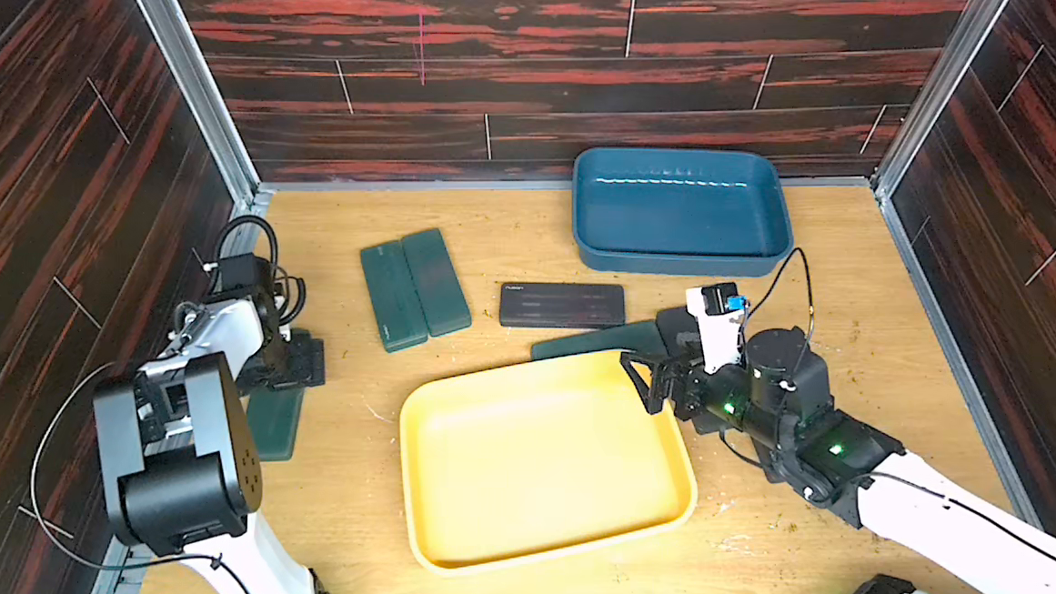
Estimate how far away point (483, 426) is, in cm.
91.2
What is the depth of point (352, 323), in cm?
103.8
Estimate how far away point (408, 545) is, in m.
0.77
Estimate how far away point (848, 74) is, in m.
1.07
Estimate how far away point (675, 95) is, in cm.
109.7
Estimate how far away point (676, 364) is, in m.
0.71
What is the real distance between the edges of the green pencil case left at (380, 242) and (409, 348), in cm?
19.9
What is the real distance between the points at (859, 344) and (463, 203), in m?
0.69
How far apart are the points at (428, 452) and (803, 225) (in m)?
0.74
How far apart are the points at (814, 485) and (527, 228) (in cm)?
67.6
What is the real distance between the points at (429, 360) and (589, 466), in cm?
28.9
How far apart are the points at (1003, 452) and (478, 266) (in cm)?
82.6
